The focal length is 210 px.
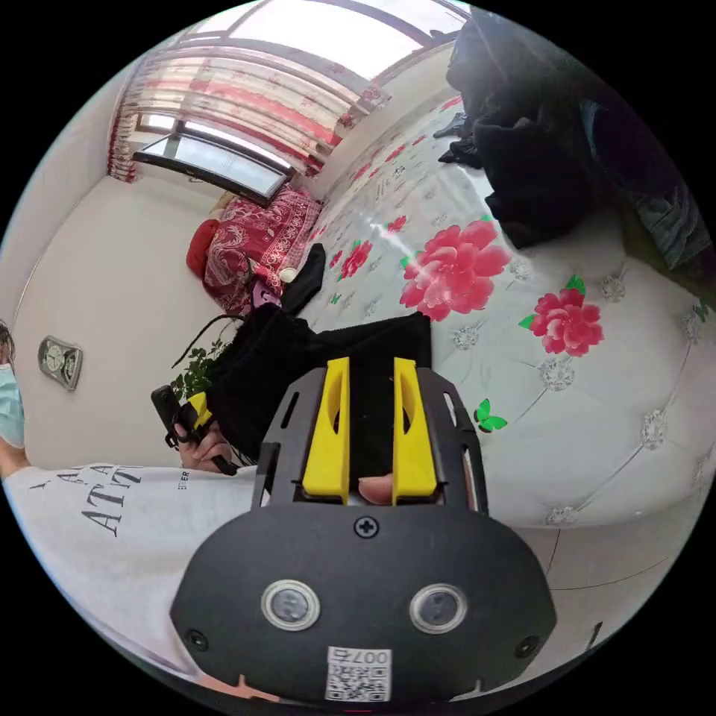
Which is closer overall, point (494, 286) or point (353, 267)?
point (494, 286)

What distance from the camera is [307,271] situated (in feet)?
3.378

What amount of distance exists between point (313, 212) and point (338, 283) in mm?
1548

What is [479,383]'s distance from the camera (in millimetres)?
253

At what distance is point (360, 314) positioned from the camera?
55.1 centimetres

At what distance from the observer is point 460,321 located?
30.6 cm

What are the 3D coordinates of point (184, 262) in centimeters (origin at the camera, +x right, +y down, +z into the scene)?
(-173.6, -102.7, 146.6)

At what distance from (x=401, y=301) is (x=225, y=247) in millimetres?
1570

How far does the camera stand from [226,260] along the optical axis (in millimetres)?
1283

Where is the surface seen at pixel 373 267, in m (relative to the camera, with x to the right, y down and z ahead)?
(0.037, -0.298, 0.587)

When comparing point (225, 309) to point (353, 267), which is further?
point (225, 309)

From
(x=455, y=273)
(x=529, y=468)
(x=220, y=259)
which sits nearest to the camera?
(x=529, y=468)

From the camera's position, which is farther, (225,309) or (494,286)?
(225,309)

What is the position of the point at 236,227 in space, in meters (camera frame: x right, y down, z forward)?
(-1.013, -1.130, 1.295)

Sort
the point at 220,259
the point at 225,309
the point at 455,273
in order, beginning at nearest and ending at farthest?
the point at 455,273 < the point at 220,259 < the point at 225,309

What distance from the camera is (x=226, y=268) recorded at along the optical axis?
1342 mm

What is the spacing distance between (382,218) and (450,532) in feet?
2.773

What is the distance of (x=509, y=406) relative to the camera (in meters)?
0.212

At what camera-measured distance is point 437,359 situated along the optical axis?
31.7 cm

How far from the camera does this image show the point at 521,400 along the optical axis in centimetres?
20.3

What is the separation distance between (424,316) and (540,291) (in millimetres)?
196

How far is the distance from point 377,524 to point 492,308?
31.9 cm

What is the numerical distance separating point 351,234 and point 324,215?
1.006 meters
